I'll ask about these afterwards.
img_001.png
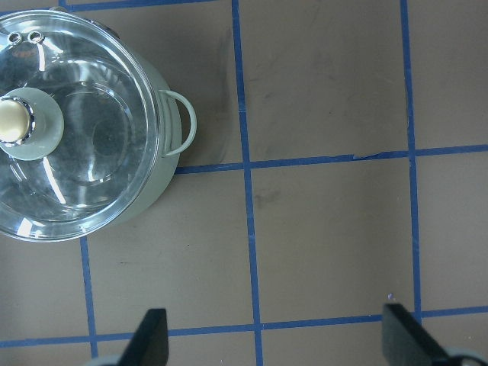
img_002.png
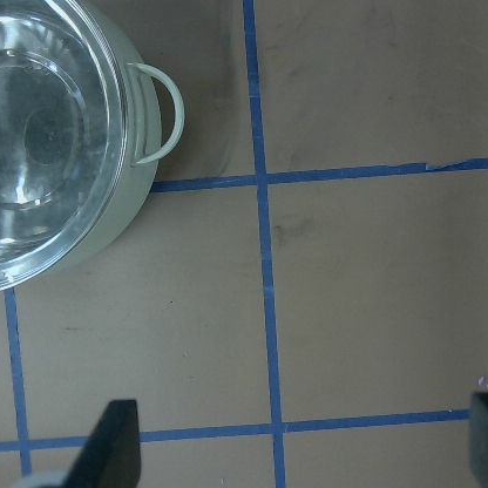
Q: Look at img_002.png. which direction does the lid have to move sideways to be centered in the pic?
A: Right.
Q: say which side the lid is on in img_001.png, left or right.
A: Left.
